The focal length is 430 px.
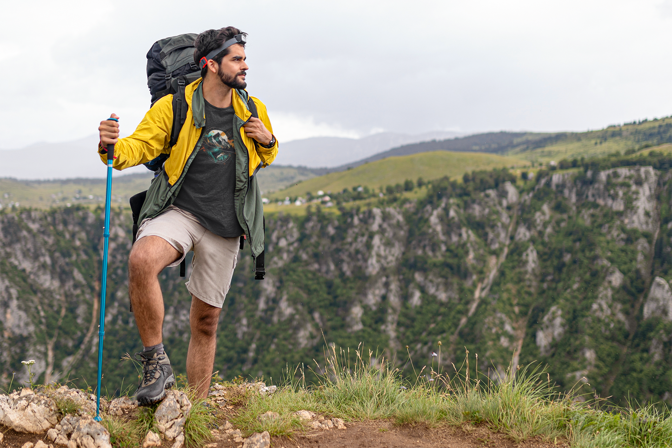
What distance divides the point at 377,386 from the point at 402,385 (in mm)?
396

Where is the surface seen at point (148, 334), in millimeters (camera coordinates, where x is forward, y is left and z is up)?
(3480, 1527, -900)

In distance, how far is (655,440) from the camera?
3822 millimetres

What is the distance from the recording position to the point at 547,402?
14.6 feet

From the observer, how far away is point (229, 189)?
3.94 meters

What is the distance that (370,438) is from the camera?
392cm

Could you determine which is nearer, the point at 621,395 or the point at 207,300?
the point at 207,300

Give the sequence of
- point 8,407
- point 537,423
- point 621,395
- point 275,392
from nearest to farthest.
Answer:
1. point 8,407
2. point 537,423
3. point 275,392
4. point 621,395

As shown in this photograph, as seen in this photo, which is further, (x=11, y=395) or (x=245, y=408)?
(x=245, y=408)

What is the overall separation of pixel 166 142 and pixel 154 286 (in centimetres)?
128

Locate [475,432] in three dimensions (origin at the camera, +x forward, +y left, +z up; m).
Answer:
(4.05, -1.32, -1.97)

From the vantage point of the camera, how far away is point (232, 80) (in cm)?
382

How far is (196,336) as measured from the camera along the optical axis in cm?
437

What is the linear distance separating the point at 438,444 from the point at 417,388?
1.40 metres

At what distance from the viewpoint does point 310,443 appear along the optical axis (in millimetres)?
3758

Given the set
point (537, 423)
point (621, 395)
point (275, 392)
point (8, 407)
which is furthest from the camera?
point (621, 395)

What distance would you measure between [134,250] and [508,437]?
3.64m

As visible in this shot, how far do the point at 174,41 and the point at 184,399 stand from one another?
3.45 meters

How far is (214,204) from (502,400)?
3.37 metres

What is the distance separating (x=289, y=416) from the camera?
4008 mm

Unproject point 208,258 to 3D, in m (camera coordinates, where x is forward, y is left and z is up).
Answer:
(4.01, 1.19, -0.33)

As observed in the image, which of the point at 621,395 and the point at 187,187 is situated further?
the point at 621,395

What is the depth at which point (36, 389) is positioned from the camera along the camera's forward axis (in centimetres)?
380
